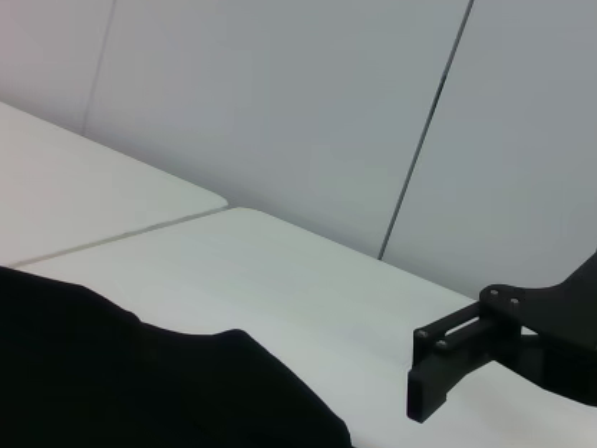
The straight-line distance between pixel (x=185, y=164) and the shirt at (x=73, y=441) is 56 centimeters.
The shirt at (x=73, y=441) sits 41 centimeters from the camera.
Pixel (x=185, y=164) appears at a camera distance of 94 centimeters.
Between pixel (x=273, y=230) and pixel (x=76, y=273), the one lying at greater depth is pixel (x=273, y=230).
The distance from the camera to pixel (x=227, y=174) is 93 centimeters.
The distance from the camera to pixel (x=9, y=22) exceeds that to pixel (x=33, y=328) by 48 centimeters.
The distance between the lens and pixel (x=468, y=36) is 82 centimeters.
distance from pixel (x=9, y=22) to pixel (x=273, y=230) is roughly 40 centimeters
